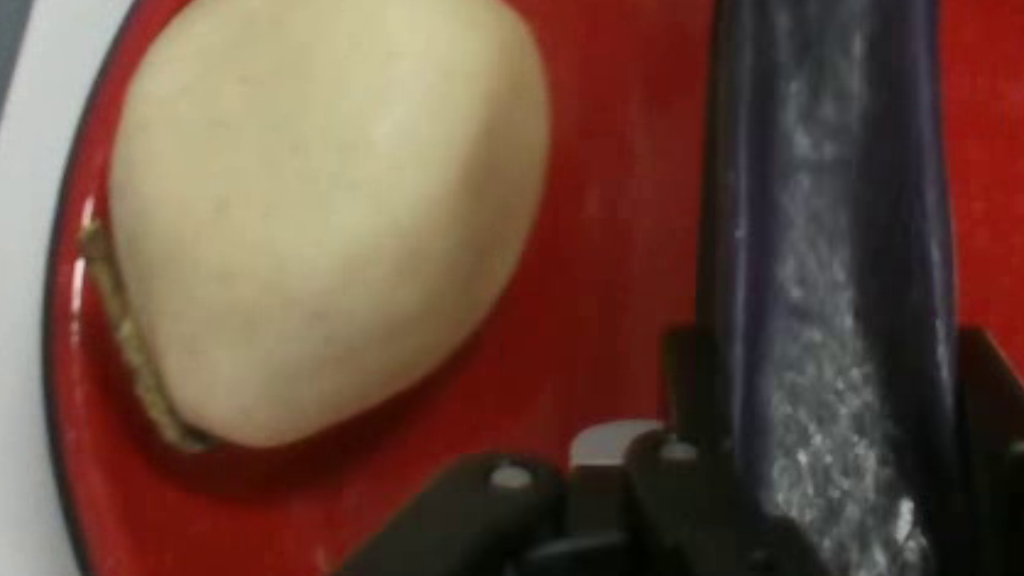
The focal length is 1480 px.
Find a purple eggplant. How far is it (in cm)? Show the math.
Position in the image: (834, 40)
Opposite edges: (710, 95), (938, 89)
Span in the image = sqrt((938 - 710)^2 + (95 - 89)^2) = 228 px
True span: about 2.7 cm
Distance = focal length * true span / span in the image = 1480 * 2.7 / 228 = 17.5 cm
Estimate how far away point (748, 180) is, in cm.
17.2
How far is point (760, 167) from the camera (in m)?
0.172
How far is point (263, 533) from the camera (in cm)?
25.9
